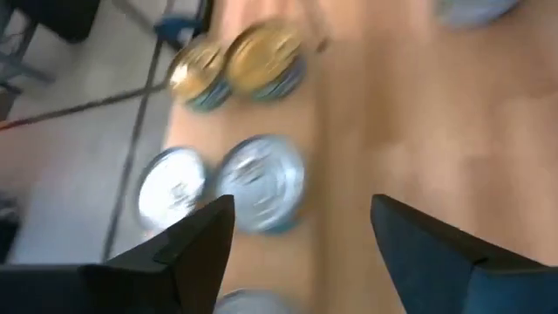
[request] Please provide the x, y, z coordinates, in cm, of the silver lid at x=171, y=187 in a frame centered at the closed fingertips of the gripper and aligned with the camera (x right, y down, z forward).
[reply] [-11.7, 0.9, 16.5]
